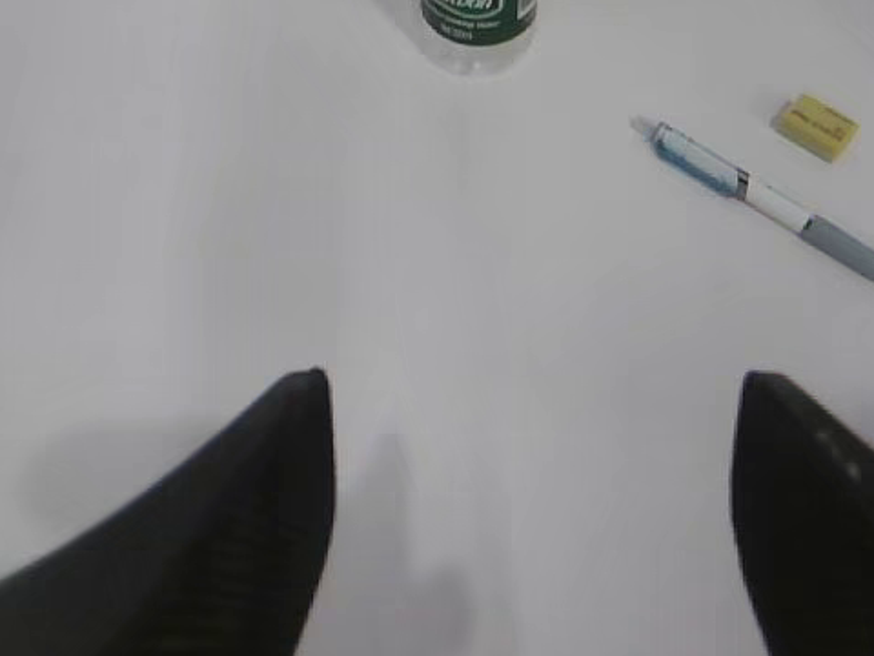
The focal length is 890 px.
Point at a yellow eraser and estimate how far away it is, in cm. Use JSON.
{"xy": [813, 124], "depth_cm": 43.2}
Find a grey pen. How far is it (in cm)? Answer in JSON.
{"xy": [732, 183], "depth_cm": 41.6}
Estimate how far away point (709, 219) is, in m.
0.412
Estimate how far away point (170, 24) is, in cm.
46.8
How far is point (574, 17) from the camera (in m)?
0.483
